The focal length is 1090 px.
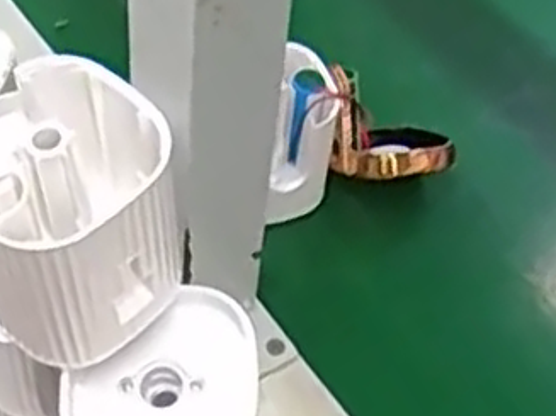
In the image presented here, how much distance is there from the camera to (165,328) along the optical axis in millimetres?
316

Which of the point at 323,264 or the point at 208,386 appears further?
the point at 323,264

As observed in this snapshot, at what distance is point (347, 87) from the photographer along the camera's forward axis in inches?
18.78

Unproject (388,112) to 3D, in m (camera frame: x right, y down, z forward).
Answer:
(0.054, -0.047, 0.541)

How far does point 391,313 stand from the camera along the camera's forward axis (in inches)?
22.73

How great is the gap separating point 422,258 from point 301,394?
5.74 inches

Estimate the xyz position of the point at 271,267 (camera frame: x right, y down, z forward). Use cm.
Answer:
(-0.4, 3.0, 55.9)

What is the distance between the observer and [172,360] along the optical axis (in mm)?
315

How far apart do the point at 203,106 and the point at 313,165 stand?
14.4 centimetres

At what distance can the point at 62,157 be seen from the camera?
26.1 centimetres

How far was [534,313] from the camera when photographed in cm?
58.2

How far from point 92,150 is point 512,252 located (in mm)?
328

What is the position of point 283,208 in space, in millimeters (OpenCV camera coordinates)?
(2, 0, 494)

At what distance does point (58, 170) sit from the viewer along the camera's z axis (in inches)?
10.34

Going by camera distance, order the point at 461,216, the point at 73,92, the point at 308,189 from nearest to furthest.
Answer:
1. the point at 73,92
2. the point at 308,189
3. the point at 461,216

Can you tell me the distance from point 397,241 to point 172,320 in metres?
0.26

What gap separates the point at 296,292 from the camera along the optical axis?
1.867 feet

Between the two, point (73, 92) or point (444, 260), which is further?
point (444, 260)

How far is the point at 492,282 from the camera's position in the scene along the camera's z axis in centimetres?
57.4

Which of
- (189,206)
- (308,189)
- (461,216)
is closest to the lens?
(189,206)

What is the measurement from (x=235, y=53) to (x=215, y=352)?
0.09m

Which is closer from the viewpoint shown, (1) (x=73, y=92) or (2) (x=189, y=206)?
(1) (x=73, y=92)

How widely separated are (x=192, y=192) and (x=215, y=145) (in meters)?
0.02
